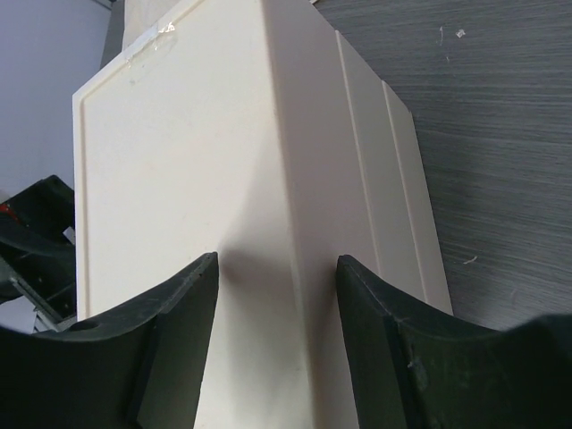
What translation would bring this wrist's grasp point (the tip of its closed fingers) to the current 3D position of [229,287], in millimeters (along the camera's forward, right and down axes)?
(-6, -19, 10)

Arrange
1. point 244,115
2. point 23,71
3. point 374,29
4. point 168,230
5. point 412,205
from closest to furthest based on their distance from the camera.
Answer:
1. point 244,115
2. point 168,230
3. point 412,205
4. point 374,29
5. point 23,71

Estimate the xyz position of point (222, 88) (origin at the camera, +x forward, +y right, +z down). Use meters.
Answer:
(0.155, -0.026, -0.058)

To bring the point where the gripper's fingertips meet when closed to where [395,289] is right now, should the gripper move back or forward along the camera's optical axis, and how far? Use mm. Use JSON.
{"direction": "back", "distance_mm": 49}

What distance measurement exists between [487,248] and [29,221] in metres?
0.398

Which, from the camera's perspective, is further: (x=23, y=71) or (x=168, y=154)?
(x=23, y=71)

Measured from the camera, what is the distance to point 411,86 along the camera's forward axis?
346 millimetres

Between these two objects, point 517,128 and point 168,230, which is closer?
point 168,230

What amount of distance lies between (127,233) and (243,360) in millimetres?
101

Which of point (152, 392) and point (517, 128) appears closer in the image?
point (152, 392)

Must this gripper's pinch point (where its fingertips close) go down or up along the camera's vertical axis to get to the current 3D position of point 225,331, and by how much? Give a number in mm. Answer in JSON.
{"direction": "down", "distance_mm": 28}

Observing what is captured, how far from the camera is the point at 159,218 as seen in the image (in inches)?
6.89

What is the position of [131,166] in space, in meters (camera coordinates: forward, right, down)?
(0.194, -0.083, -0.029)

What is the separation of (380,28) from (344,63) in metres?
0.210

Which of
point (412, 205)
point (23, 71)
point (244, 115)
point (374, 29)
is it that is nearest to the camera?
point (244, 115)

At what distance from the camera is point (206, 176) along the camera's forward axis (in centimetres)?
15.7

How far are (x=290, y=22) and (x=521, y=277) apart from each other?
10.48 inches

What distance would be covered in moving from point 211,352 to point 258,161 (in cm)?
8.2

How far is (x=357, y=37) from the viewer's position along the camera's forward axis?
1.265ft

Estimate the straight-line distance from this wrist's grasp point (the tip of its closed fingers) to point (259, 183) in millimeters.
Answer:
34

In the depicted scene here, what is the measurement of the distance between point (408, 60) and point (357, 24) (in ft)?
0.262

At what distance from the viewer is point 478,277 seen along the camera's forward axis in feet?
0.987

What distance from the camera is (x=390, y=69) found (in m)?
0.361

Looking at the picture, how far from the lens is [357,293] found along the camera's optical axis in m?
0.107

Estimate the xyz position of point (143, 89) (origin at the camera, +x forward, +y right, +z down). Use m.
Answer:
(0.193, -0.076, -0.071)

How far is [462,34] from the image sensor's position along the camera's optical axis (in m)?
0.322

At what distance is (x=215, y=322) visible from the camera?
14.7cm
